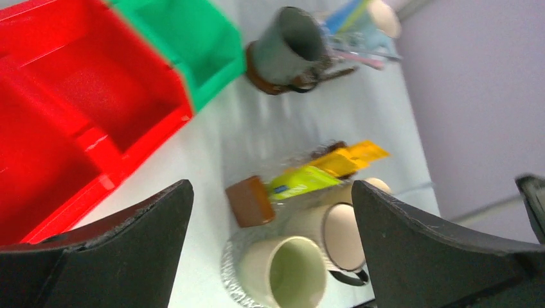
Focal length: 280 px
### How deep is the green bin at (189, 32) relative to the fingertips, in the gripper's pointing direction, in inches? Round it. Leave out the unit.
13

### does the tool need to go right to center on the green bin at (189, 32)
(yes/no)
no

